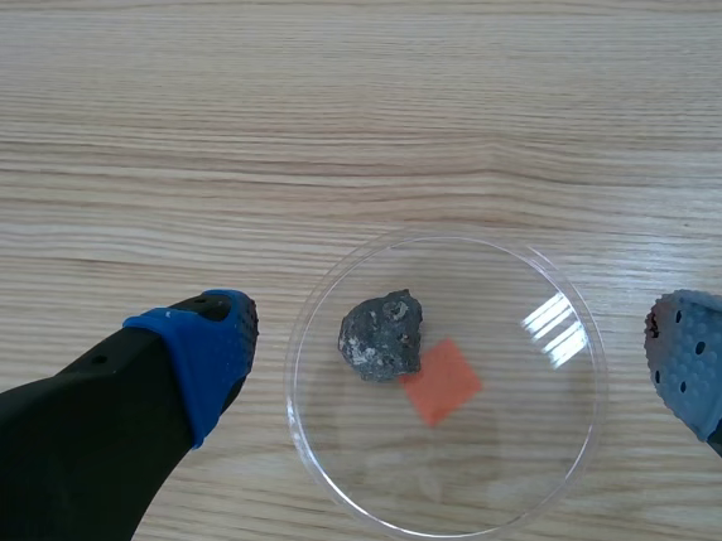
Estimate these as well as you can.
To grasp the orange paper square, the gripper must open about 0.8 inches.
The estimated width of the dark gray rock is 1.0 inches.
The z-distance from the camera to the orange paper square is 6.0 inches.
